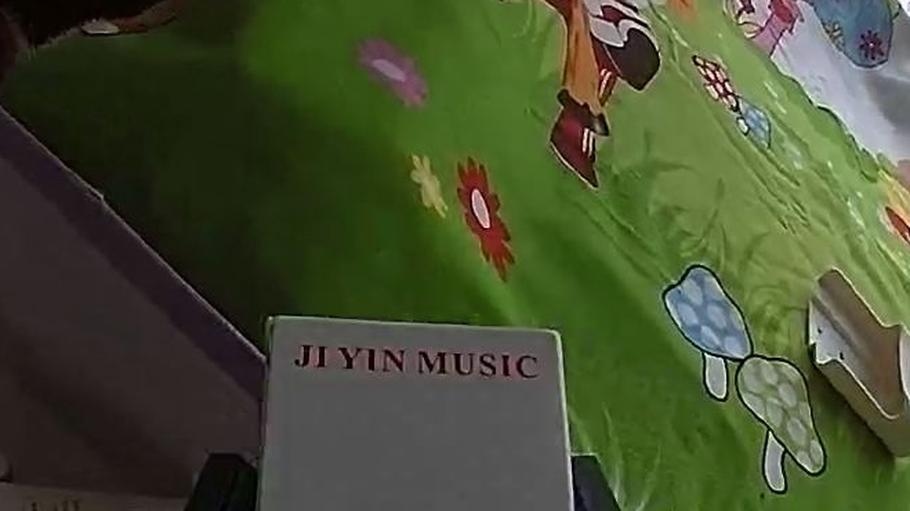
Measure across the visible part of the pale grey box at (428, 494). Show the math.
Physical size: about 3.7 cm
Endpoints: (260, 486), (571, 502)
Size in the image = sqrt((571 - 260)^2 + (502 - 486)^2) = 311 px
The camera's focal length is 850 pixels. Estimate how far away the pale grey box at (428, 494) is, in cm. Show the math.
Depth = focal length * physical size / size in the image = 850 * 3.7 / 311 = 10.1 cm
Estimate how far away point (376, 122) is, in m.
0.225
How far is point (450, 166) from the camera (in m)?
0.244
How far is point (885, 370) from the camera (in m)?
0.351
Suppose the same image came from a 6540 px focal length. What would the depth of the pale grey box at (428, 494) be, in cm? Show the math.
Depth = focal length * physical size / size in the image = 6540 * 3.7 / 311 = 77.8 cm
